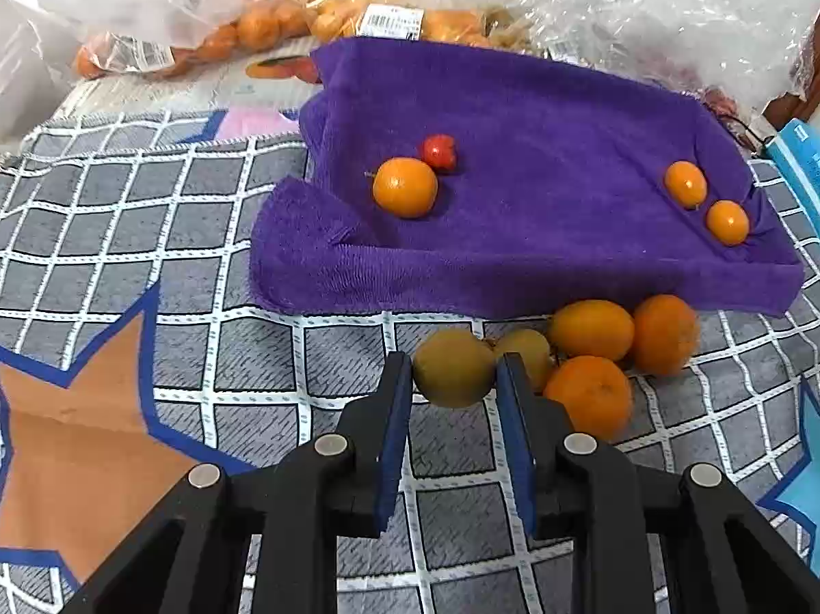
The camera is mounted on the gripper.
The blue tissue pack at (799,152) needs to end up where the purple towel at (556,207) is; how far left/right, up/down and forward/back should it go by the camera's axes? Answer: Left by 31.0cm, then down by 8.3cm, then back by 7.3cm.
To bring the small red fruit at (438,149) to the blue tissue pack, is the motion to the right or to the left in the image? Answer: Right.
Keeping the small red fruit at (438,149) where it is, which way must the grey checked cloth at (104,207) be moved to reach it, right or left? Answer: Right.
would the small greenish-yellow fruit at (453,365) travel farther from the camera or closer to it on its way to the blue tissue pack? Answer: Farther.
From the blue tissue pack at (799,152) to the big orange at (590,386): what is the 3D move in camera-relative left/right, up/down and forward/back? Answer: Left by 31.7cm, then down by 16.8cm, then back by 16.6cm.
Is the small greenish-yellow fruit at (453,365) supposed to come closer to the camera or go farther from the camera to get to the grey checked cloth at (104,207)? Answer: Farther.
